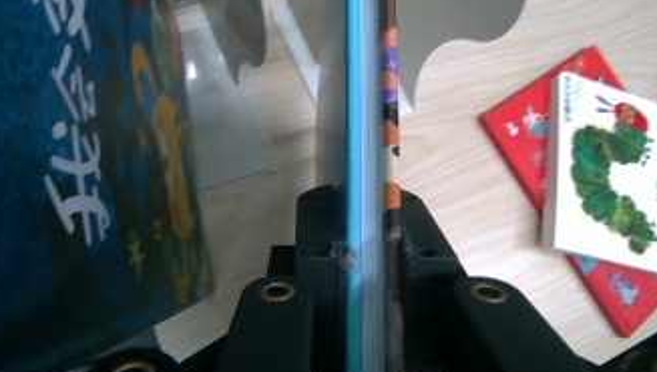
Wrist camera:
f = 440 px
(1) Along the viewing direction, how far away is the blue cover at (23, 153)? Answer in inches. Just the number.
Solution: 3.3
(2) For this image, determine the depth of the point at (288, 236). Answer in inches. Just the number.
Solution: 13.8
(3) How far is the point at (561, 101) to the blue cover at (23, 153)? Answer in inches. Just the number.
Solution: 17.9
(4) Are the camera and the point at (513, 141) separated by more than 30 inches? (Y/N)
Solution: N
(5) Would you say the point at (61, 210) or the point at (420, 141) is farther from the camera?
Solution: point at (420, 141)
